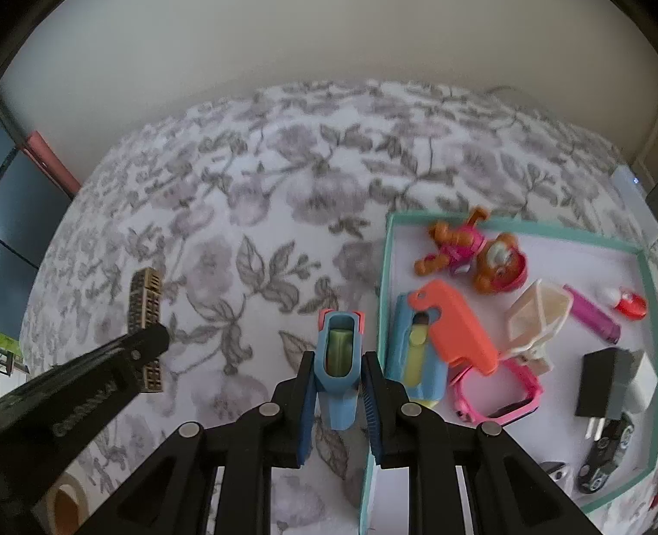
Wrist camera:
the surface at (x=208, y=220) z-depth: 27 cm.
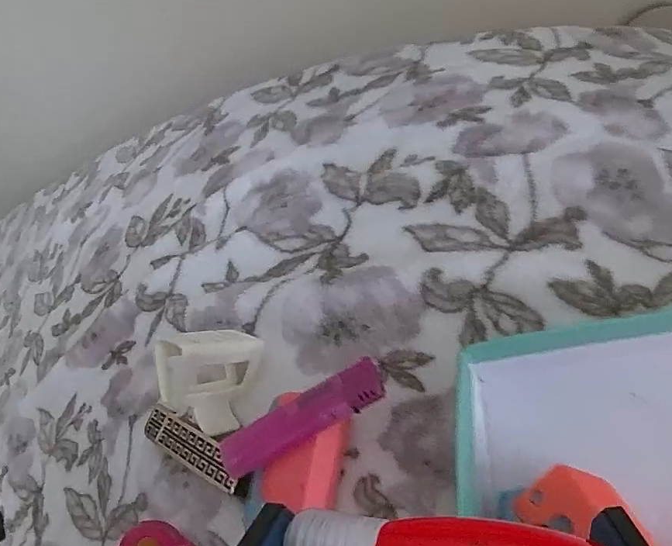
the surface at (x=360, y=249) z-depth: 27 cm.
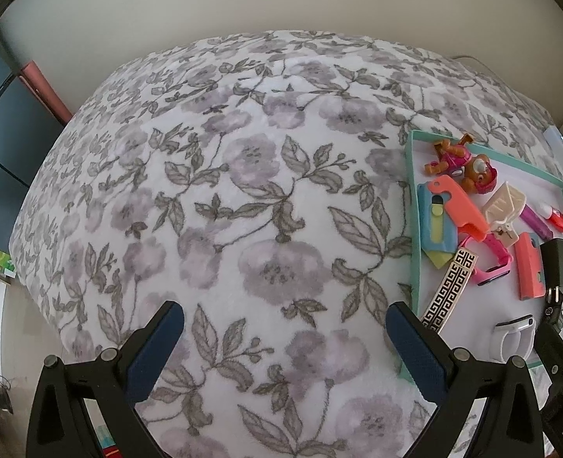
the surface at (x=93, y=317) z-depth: 21 cm.
